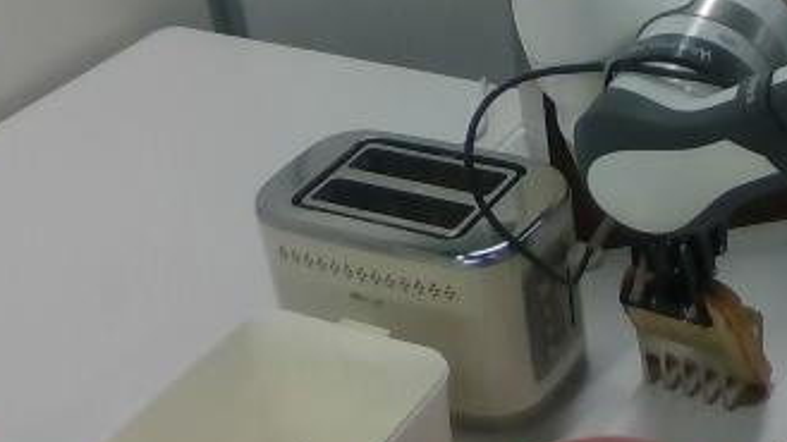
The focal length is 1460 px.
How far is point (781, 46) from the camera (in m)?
0.88
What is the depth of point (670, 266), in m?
1.06
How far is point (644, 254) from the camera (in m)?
1.05
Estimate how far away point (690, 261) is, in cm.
107.4
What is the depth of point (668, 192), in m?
0.82
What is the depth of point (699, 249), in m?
1.10
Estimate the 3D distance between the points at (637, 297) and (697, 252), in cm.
7.4
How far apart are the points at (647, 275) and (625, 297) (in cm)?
2.3
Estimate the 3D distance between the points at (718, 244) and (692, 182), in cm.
30.8
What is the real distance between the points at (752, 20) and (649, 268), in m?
0.25
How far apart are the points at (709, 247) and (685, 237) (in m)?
0.03
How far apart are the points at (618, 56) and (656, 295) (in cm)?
21.5
